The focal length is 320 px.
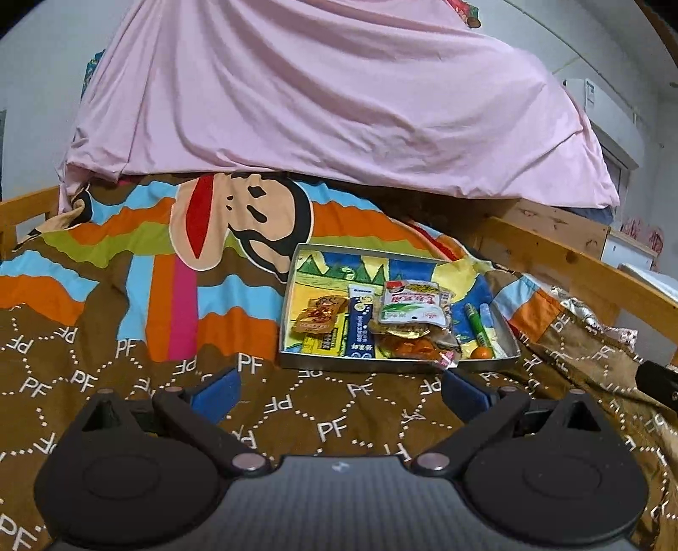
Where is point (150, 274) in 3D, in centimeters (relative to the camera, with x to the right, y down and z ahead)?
(-30.4, -3.2, 43.3)

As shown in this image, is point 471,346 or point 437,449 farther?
point 471,346

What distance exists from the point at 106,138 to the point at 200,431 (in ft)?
2.773

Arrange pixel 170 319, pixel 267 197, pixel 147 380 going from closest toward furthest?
1. pixel 147 380
2. pixel 170 319
3. pixel 267 197

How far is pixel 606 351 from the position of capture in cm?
33.0

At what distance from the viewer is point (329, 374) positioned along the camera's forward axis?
0.404 meters

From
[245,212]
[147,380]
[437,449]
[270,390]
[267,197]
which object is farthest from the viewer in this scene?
[267,197]

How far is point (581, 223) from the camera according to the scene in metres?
0.501

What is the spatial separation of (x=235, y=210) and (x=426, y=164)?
0.444 meters

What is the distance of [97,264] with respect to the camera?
0.433 metres

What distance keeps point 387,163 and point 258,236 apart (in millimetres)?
351

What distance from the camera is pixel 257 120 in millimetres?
657

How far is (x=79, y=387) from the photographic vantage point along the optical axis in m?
0.247

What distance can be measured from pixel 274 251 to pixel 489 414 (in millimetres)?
508

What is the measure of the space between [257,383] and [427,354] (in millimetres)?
218

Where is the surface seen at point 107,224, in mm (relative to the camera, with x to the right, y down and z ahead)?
(-488, -147, 509)

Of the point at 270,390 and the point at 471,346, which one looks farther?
the point at 471,346

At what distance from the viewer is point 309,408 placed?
33.8 centimetres

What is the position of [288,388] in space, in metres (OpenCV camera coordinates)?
(-0.066, 0.114, 0.371)

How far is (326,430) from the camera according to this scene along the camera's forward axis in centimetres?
31.1

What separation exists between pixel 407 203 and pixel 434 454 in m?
0.910

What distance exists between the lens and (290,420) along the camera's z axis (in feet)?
1.040

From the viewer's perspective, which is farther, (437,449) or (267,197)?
(267,197)
